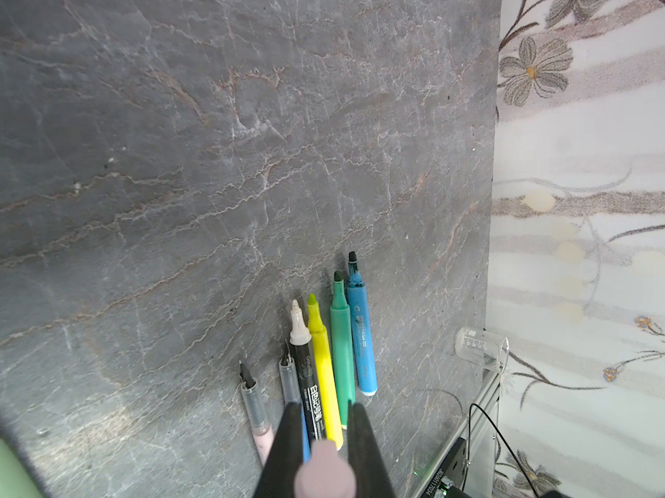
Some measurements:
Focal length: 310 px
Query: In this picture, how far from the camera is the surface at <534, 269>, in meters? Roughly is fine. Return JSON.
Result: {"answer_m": 0.58}
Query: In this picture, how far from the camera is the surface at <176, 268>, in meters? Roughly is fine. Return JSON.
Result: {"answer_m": 0.15}
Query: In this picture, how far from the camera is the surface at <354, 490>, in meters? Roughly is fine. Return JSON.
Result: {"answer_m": 0.06}
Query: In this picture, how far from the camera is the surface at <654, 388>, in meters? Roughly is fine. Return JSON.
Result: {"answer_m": 0.50}
